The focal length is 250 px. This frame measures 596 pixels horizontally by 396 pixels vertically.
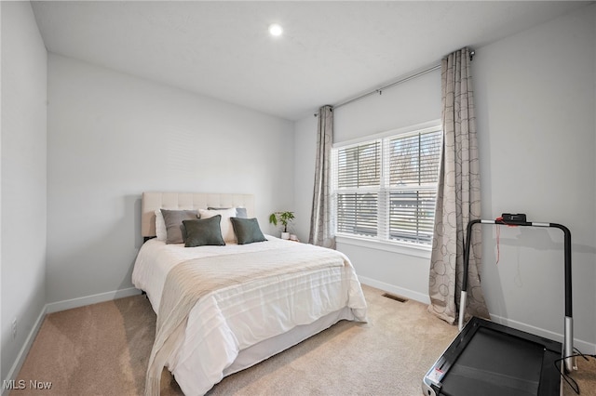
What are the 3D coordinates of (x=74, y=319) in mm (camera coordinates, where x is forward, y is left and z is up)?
(2494, 2205, -1197)

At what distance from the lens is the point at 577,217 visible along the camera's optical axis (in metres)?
2.05

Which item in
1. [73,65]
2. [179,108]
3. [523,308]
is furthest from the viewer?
[179,108]

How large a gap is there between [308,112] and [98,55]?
2877mm

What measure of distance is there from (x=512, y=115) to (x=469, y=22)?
93cm

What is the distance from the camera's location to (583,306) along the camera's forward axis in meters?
2.02

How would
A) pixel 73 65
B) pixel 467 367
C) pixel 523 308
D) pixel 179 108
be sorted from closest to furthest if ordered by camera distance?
1. pixel 467 367
2. pixel 523 308
3. pixel 73 65
4. pixel 179 108

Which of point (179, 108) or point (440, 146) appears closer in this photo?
point (440, 146)

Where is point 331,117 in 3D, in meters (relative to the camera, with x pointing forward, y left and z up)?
(4.06, -0.55, 1.29)

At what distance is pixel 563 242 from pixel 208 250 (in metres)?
3.17

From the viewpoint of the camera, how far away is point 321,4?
1.99 m

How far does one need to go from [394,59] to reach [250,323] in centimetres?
291

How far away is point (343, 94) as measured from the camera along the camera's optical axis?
11.9 feet

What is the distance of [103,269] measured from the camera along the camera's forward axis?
295 cm

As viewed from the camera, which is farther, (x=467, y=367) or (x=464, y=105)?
(x=464, y=105)

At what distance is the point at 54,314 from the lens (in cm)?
259

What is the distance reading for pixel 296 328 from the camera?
2.07 m

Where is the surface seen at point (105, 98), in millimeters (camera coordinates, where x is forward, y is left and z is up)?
(2961, 2248, 1170)

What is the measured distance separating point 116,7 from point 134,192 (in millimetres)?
1916

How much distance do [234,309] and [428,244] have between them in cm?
238

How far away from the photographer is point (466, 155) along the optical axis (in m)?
2.52

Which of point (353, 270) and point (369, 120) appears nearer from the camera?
point (353, 270)

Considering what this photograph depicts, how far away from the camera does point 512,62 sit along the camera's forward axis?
238 centimetres
